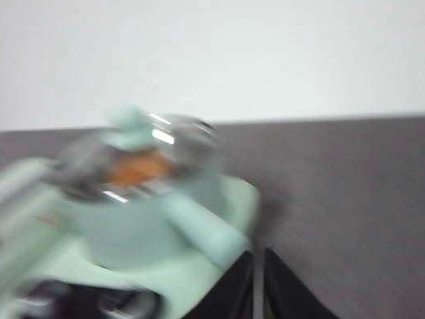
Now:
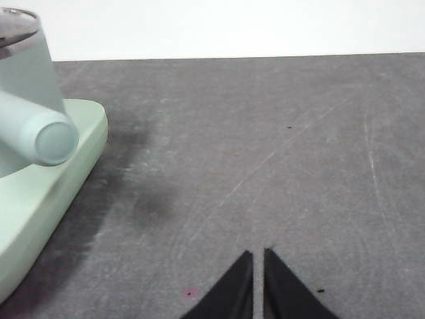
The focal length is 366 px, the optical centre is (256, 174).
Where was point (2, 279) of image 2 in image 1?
out of view
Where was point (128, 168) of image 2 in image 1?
[270, 238]
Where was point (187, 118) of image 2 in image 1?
[319, 186]
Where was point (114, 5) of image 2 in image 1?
[255, 75]
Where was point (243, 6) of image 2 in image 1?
[372, 68]
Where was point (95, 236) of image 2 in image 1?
hidden
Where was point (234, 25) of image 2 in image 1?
[362, 85]
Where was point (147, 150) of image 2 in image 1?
[285, 221]
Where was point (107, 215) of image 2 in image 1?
[256, 286]
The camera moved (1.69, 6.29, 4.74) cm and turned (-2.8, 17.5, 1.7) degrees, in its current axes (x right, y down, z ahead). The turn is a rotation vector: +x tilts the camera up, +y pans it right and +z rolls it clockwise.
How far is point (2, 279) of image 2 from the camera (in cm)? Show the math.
In image 1: out of view, so can't triangulate
Depth by eye ≈ 21.0 cm
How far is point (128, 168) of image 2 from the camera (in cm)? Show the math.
In image 1: (270, 238)
Lens distortion: small
Without the rotation = (270, 238) rotated by (2.8, -17.5, -1.7) degrees = (158, 223)
Shift in y = 223 − 168 = 55 px
Pixels from centre = 223 − 174 = 49 px
Depth = (focal length × move down − pixels from centre × move ahead) / shift = (366 × 6.29 − 49 × 4.74) / 55 = (2302.14 − 232.26) / 55 = 2069.88 / 55 = 37.6 cm
